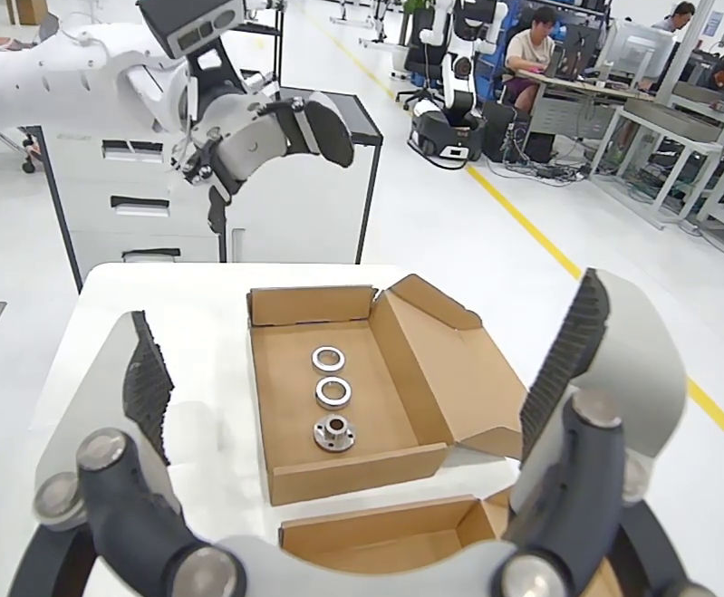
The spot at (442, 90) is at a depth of 339 cm.
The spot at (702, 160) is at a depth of 345 cm.
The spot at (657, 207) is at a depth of 338 cm.
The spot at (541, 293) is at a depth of 223 cm.
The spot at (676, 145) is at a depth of 385 cm.
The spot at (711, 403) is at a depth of 181 cm.
